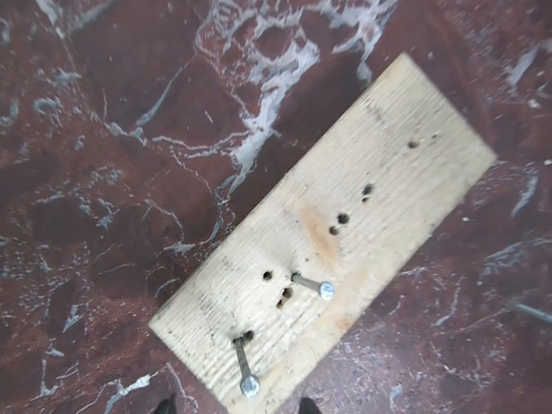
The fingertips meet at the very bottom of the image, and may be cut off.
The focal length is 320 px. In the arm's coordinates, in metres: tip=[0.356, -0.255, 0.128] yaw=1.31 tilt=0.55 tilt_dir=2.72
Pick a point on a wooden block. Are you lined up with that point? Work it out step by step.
Wooden block: at (401, 146)
Going straight down, the gripper lands at: (221, 341)
Offset right in the picture ≈ 0.101 m
Offset up in the picture ≈ 0.098 m
Picture right, in the arm's axes = (cos(yaw), sin(yaw)) = (cos(1.31), sin(1.31)) = (0.258, 0.966)
Picture up, in the arm's axes = (-sin(yaw), cos(yaw)) = (-0.966, 0.258)
Move = offset right × picture right + offset up × picture up = 0.101 × (0.258, 0.966) + 0.098 × (-0.966, 0.258) = (-0.069, 0.123) m
New position = tip + move = (0.356, -0.255) + (-0.069, 0.123) = (0.287, -0.132) m
Distance to move = √((-0.069)² + 0.123²) = 0.141 m
Lined up (within 0.02 m)? 0.141 ≥ 0.02, so no
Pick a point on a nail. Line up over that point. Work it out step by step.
Nail: at (324, 288)
Going straight down, the gripper lands at: (221, 341)
Offset right in the picture ≈ 0.040 m
Offset up in the picture ≈ 0.029 m
Picture right, in the arm's axes = (cos(yaw), sin(yaw)) = (cos(1.31), sin(1.31)) = (0.258, 0.966)
Picture up, in the arm's axes = (-sin(yaw), cos(yaw)) = (-0.966, 0.258)
Move = offset right × picture right + offset up × picture up = 0.040 × (0.258, 0.966) + 0.029 × (-0.966, 0.258) = (-0.018, 0.046) m
New position = tip + move = (0.356, -0.255) + (-0.018, 0.046) = (0.338, -0.209) m
Distance to move = √((-0.018)² + 0.046²) = 0.049 m
Lined up before the move (within 0.02 m)? 0.049 ≥ 0.02, so no
